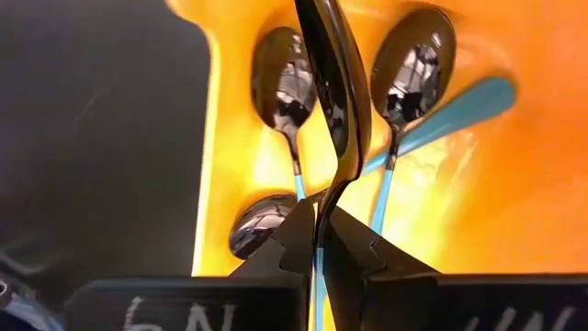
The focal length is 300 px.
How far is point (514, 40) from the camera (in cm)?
12.8
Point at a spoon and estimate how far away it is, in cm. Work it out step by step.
Pixel: (282, 91)
Edges: (262, 119), (312, 109)
Apparent size = sqrt((312 - 262)^2 + (119 - 109)^2) = 51 px
Actual size: about 2.6 cm
Distance = focal length * actual size / apparent size = 300 * 2.6 / 51 = 15.3 cm
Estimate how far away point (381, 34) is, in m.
0.141
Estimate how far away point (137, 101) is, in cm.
19.4
